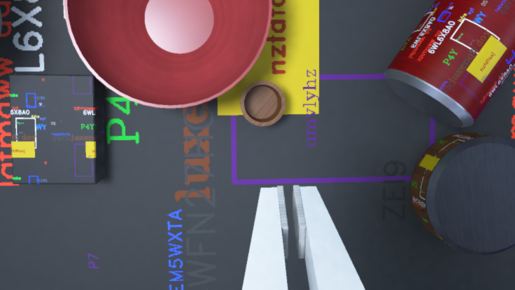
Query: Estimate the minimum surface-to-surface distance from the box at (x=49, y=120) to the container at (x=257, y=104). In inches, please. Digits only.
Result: 3.9
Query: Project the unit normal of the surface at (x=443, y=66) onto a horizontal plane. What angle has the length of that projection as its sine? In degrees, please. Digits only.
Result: 27
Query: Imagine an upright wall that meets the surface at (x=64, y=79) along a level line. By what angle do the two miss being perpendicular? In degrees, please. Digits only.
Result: 1
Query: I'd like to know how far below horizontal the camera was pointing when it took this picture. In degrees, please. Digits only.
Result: 81
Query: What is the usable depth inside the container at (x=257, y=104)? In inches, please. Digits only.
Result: 0.6
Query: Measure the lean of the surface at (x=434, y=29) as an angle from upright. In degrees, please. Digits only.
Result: 31
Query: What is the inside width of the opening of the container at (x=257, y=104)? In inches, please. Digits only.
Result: 1.0
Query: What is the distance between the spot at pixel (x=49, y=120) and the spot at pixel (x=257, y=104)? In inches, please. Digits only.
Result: 5.6
